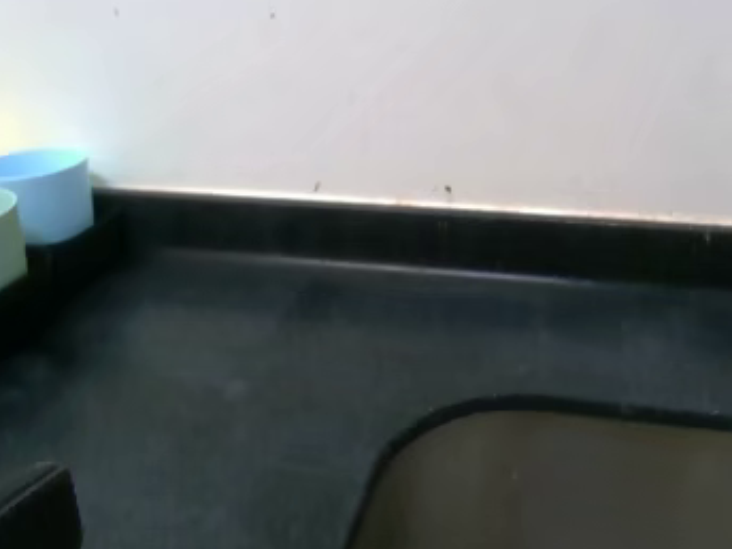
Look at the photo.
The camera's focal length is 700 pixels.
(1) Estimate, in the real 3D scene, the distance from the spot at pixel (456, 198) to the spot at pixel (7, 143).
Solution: 15.1 in
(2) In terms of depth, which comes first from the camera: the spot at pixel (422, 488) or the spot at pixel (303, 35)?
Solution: the spot at pixel (422, 488)
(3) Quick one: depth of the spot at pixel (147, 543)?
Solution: 12.0 in
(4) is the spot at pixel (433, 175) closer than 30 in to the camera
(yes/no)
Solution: yes
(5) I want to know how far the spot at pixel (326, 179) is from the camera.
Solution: 21.3 in
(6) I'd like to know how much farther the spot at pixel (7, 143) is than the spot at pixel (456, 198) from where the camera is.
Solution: 3.6 in
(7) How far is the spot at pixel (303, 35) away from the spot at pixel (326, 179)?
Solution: 4.2 in
